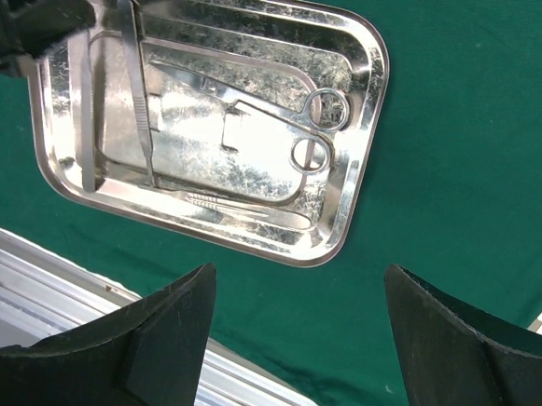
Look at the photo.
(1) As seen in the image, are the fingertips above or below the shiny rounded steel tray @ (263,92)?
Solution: below
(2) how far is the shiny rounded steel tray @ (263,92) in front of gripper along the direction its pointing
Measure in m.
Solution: about 0.136 metres
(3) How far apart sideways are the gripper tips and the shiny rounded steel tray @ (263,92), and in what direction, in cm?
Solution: left by 2.4 centimetres
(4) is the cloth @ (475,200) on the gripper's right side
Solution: yes
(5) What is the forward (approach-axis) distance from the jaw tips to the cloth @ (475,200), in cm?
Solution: about 7.9 centimetres
